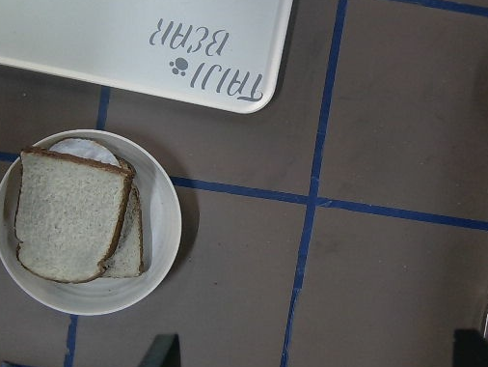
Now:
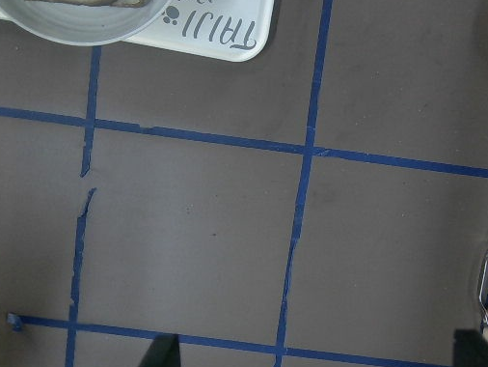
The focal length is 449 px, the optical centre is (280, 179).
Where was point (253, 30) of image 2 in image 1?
[260, 83]
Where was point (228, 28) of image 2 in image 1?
[235, 80]
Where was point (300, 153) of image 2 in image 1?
[304, 203]
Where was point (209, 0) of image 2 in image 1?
[218, 53]
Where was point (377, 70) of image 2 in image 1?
[381, 123]
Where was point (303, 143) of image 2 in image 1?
[307, 193]
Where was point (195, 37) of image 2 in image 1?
[203, 88]
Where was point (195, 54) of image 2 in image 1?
[202, 105]
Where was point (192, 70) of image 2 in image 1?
[199, 120]
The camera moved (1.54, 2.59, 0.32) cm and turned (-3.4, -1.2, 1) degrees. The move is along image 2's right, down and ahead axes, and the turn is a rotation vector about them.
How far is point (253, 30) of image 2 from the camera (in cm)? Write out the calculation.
Same point in image 1: (260, 83)
Lens distortion: small
Corrected for the turn = (260, 83) rotated by (3.4, 1.2, -1) degrees = (267, 55)
Parallax in y = 55 − 30 = 25 px
Pixels from centre = 55 − 179 = -124 px
Depth = (focal length × move down − pixels from centre × move ahead) ÷ parallax = (449 × 2.59 − (-124) × 0.32) ÷ 25 = (1162.91 − (-39.68)) ÷ 25 = 1202.59 ÷ 25 = 48.1 cm
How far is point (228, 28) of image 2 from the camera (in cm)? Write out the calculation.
Same point in image 1: (235, 80)
Lens distortion: small
Corrected for the turn = (235, 80) rotated by (3.4, 1.2, -1) degrees = (242, 53)
Parallax in y = 53 − 28 = 25 px
Pixels from centre = 53 − 179 = -126 px
Depth = (focal length × move down − pixels from centre × move ahead) ÷ parallax = (449 × 2.59 − (-126) × 0.32) ÷ 25 = (1162.91 − (-40.32)) ÷ 25 = 1203.23 ÷ 25 = 48.1 cm
